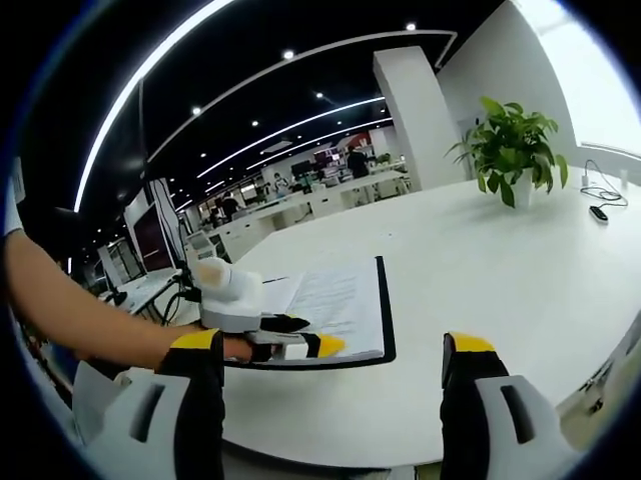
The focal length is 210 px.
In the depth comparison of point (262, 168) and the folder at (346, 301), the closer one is the folder at (346, 301).
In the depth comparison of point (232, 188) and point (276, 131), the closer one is point (276, 131).
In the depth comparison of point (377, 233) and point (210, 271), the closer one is point (210, 271).
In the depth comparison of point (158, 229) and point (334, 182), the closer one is point (158, 229).
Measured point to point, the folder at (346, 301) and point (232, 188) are 19.1 feet apart.
